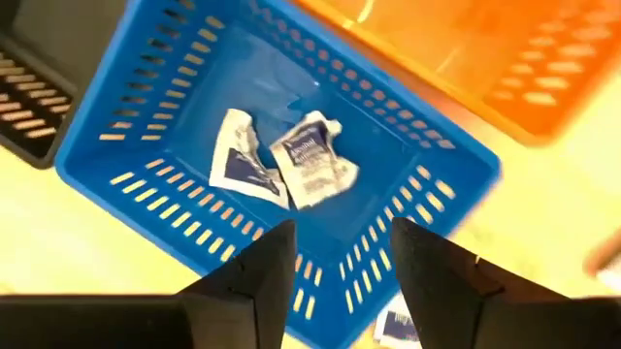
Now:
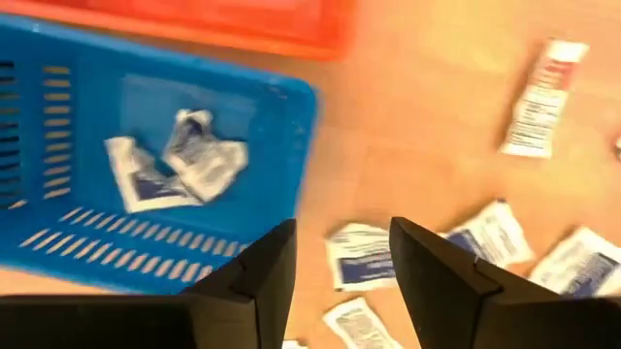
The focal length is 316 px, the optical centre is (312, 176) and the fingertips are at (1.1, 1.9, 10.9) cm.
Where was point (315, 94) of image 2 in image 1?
[499, 170]
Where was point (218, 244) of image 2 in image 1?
[297, 260]
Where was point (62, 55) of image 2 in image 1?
[225, 11]
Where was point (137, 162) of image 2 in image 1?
[247, 142]
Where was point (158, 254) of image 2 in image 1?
[221, 235]
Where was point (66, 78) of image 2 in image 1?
[216, 32]
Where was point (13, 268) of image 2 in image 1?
[93, 199]
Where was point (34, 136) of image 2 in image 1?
[166, 77]
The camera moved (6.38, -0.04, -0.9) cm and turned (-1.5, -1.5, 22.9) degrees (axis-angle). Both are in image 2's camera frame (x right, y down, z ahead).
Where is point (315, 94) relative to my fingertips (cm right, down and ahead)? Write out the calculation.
Same point in image 1: (499, 170)
Lens distortion: small
With the camera's turn undone = (499, 170) rotated by (1.5, 1.5, -22.9) degrees = (492, 86)
Disparity in x = 492 - 315 = 177 px
Pixels from centre = 492 - 312 = 180 px
Depth = (focal length * move right - pixels from centre * move ahead) / disparity = (316 * 6.38 - 180 * (-0.9)) / 177 = (2016.08 - (-162)) / 177 = 2178.08 / 177 = 12.3 cm
Right of the camera = (x - centre x) * depth / focal length = (315 - 312) * 12.3 / 316 = 0.1 cm
Down from the camera = (y - centre y) * depth / focal length = (94 - 176) * 12.3 / 316 = -3.2 cm
Offset = (right, down, depth) - fingertips = (0.1, -3.2, 12.3) - (1.1, 1.9, 10.9) = (-1.0, -5.1, 1.4) cm
Would closing now pinch that exact spot? no
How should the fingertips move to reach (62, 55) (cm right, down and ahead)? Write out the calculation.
Same point in image 1: (225, 11)
Lens distortion: small
With the camera's turn undone = (225, 11) rotated by (1.5, 1.5, -22.9) degrees = (174, 48)
Disparity in x = 174 - 62 = 112 px
Pixels from centre = 174 - 312 = -138 px
Depth = (focal length * move right - pixels from centre * move ahead) / disparity = (316 * 6.38 - (-138) * (-0.9)) / 112 = (2016.08 - 124.2) / 112 = 1891.88 / 112 = 16.9 cm
Right of the camera: about -13.6 cm
Down from the camera: about -6.6 cm
Offset = (right, down, depth) - fingertips = (-13.6, -6.6, 16.9) - (1.1, 1.9, 10.9) = (-14.7, -8.5, 6.0) cm
Would closing now pinch that exact spot? no
